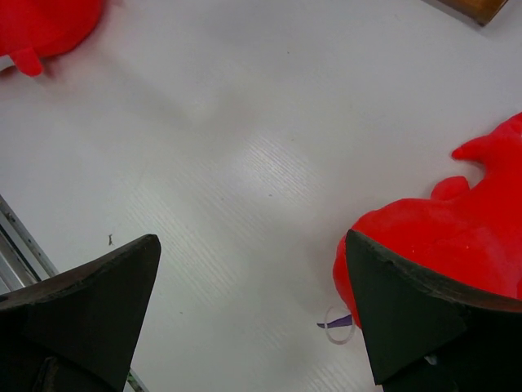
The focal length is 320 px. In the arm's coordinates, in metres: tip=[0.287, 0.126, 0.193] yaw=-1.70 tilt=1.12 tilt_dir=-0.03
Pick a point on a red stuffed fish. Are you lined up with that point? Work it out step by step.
Red stuffed fish: pixel (462, 233)
Going straight down, the gripper lands at: (293, 258)
Error right in the picture: about 0.119 m
Error up in the picture: about 0.007 m
Picture right, in the arm's axes = (cos(yaw), sin(yaw)) = (cos(-1.70), sin(-1.70)) = (-0.129, -0.992)
Picture up, in the arm's axes = (-sin(yaw), cos(yaw)) = (0.992, -0.129)
Move = error right * picture right + error up * picture up = 0.119 * (-0.129, -0.992) + 0.007 * (0.992, -0.129) = (-0.008, -0.119) m
Goal = tip + move = (0.287, 0.126) + (-0.008, -0.119) = (0.279, 0.007) m
Length of the move = sqrt((-0.008)^2 + (-0.119)^2) = 0.119 m
Lined up (within 0.02 m)? 0.119 >= 0.02, so no
